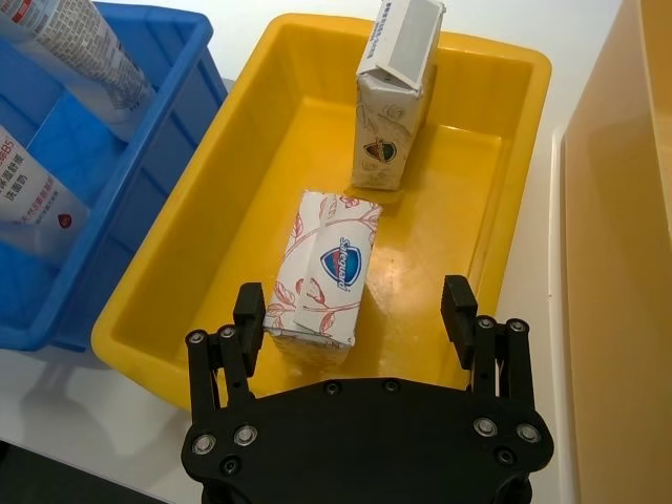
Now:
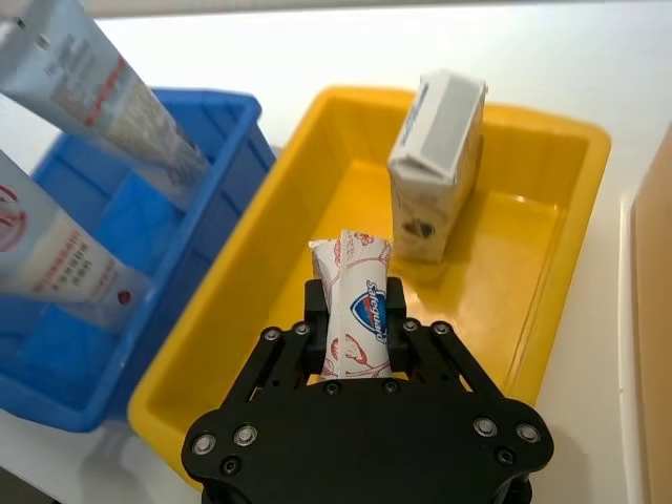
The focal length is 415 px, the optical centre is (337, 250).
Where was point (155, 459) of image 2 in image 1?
[106, 388]
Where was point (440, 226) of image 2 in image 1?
[402, 146]
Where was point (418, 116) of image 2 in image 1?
[383, 30]
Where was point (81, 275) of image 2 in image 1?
[16, 190]
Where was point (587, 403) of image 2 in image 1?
[522, 311]
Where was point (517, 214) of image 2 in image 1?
[464, 146]
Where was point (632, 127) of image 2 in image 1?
[564, 72]
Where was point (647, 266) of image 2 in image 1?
[576, 188]
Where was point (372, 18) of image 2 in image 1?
out of view
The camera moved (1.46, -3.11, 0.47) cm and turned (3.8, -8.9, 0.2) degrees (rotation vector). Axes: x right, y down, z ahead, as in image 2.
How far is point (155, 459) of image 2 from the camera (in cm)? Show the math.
In image 1: (106, 388)
Lens distortion: small
With the camera's turn undone = (106, 388) rotated by (-3.8, 8.9, -0.2) degrees = (181, 409)
Disparity in y = 409 - 459 = -50 px
Pixels from centre = 409 - 250 = 159 px
Depth = (focal length * move down - pixels from centre * move ahead) / disparity = (415 * (-3.11) - 159 * 0.47) / (-50) = (-1290.65 - 74.73) / (-50) = -1365.38 / (-50) = 27.3 cm
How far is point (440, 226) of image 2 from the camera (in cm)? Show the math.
In image 1: (402, 146)
Lens distortion: small
With the camera's turn undone = (402, 146) rotated by (-3.8, 8.9, -0.2) degrees = (468, 171)
Disparity in y = 171 - 226 = -55 px
Pixels from centre = 171 - 250 = -79 px
Depth = (focal length * move down - pixels from centre * move ahead) / disparity = (415 * (-3.11) - (-79) * 0.47) / (-55) = (-1290.65 - (-37.13)) / (-55) = -1253.52 / (-55) = 22.8 cm
